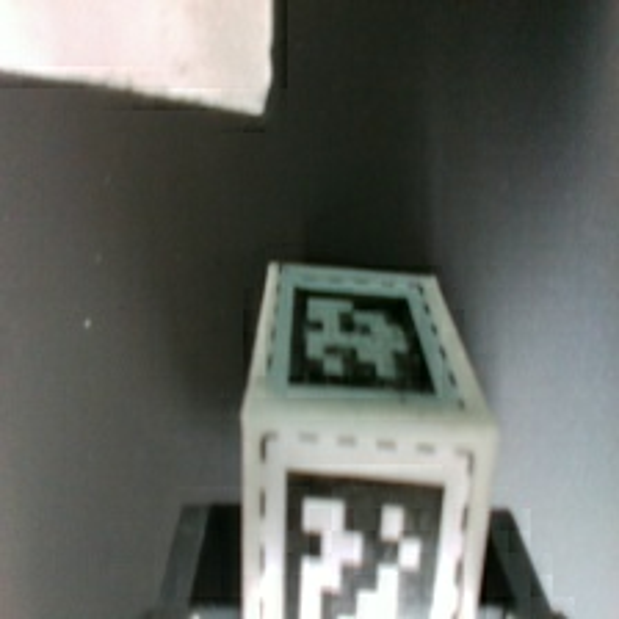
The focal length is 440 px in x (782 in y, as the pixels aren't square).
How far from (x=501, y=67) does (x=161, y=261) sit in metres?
0.066

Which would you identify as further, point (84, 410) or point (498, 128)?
point (84, 410)

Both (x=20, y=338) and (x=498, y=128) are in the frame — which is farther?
(x=20, y=338)

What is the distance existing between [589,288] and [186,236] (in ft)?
0.245

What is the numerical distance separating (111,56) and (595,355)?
93mm

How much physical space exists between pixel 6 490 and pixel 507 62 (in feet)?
0.398

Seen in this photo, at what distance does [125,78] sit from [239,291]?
0.030 meters

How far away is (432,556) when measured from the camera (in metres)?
0.057

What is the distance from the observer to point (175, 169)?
3.27 inches

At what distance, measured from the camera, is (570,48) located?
7.0 centimetres

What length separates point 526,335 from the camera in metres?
0.081

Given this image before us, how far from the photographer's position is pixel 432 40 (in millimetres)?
73

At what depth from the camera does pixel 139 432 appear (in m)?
0.097

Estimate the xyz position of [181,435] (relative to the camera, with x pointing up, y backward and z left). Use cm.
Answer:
(-1.6, -9.6, 2.9)

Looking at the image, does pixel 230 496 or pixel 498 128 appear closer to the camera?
pixel 498 128

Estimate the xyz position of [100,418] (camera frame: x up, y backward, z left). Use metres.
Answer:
(-0.014, -0.098, 0.047)

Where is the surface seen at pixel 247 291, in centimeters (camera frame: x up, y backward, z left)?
(0.1, -8.7, 1.3)

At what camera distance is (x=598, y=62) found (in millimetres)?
70

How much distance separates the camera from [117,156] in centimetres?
8.4

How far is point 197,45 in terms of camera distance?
0.077 metres
